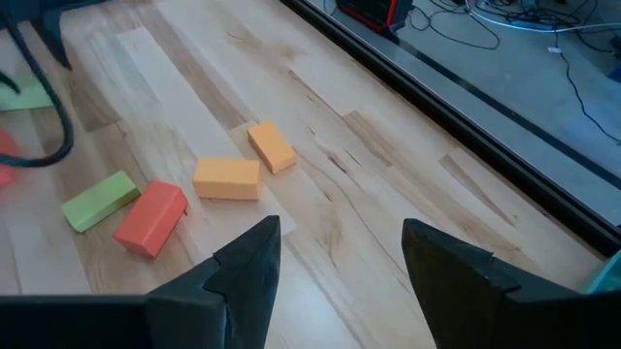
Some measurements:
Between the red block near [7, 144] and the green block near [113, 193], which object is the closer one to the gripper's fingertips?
the green block
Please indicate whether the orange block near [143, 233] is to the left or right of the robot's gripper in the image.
left
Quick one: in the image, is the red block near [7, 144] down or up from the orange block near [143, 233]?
up
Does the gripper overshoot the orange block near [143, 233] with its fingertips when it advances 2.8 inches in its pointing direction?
no
